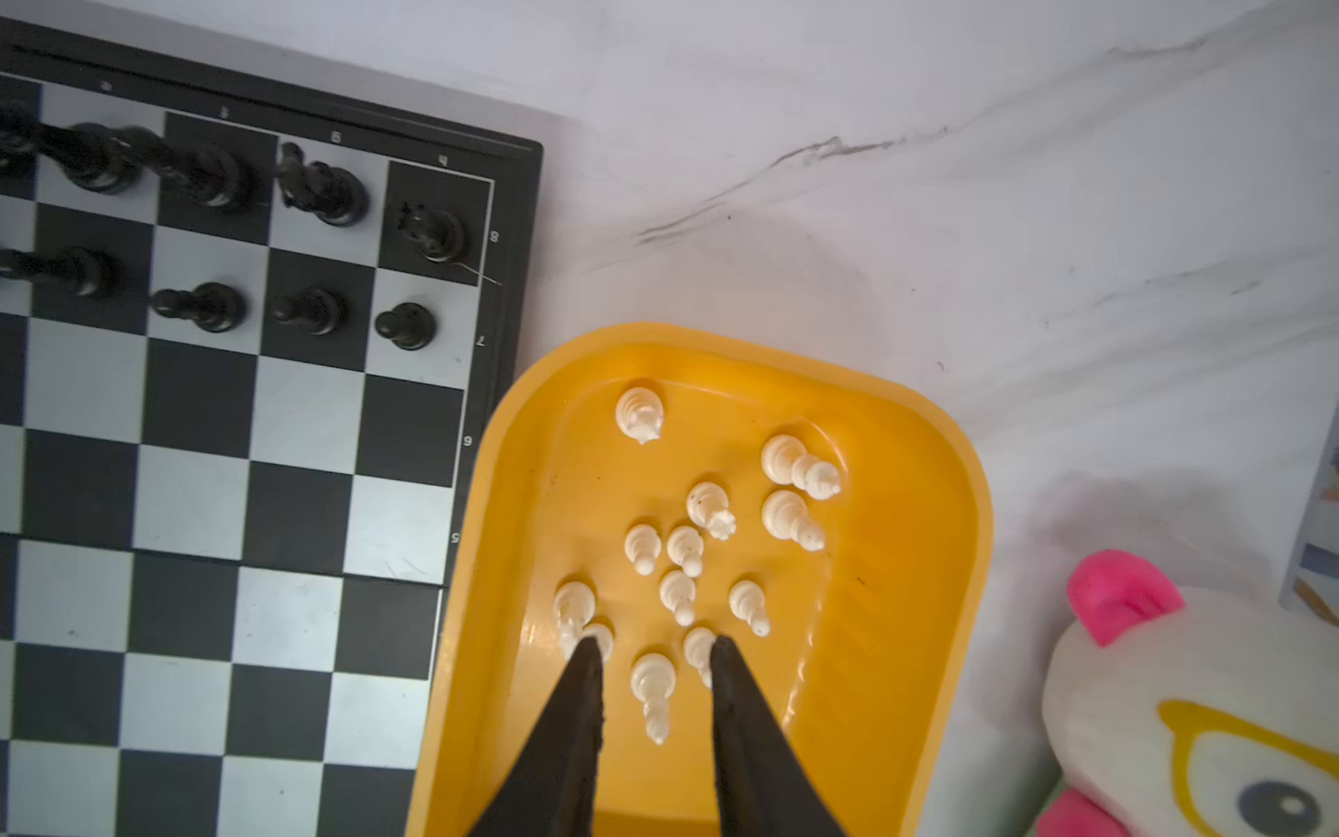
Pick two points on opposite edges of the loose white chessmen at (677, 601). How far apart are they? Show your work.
Real size: about 2.2 cm
Opposite edges: (677, 570), (677, 622)
Apparent size = 622 - 570 = 52 px
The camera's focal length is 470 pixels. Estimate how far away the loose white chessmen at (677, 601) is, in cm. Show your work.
Depth = focal length * real size / apparent size = 470 * 2.2 / 52 = 19.9 cm
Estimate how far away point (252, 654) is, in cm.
17.5
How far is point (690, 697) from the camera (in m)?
0.213
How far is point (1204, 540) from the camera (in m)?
0.236
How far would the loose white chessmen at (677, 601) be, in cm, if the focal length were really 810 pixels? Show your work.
Depth = focal length * real size / apparent size = 810 * 2.2 / 52 = 34.3 cm
